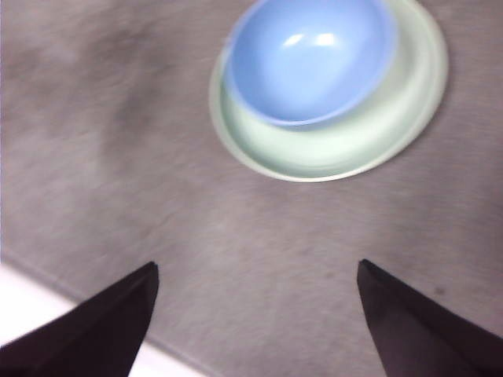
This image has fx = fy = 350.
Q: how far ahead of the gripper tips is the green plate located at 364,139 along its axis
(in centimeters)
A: 20.1 centimeters
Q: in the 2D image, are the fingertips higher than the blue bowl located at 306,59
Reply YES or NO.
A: NO
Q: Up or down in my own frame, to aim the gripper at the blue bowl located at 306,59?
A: up
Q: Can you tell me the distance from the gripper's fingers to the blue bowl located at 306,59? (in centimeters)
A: 28.2 centimeters
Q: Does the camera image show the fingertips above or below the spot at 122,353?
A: above
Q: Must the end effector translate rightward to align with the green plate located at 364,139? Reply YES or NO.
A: YES
